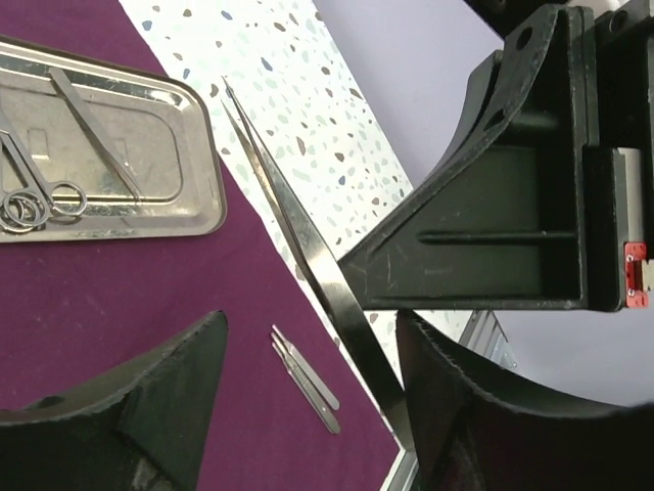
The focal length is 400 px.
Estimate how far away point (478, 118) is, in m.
0.15
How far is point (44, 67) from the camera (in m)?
0.33
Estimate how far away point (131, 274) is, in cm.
33.1
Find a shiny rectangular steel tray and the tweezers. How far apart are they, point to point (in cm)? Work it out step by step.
Shiny rectangular steel tray: at (153, 120), depth ≈ 38.5 cm
Tweezers: at (317, 261), depth ≈ 12.0 cm
Difference across the image ≈ 21.4 cm
Depth difference = 38.5 − 12.0 = 26.5 cm
Total distance = √(difference across the image² + depth difference²) = √(21.4² + 26.5²) = 34.1 cm
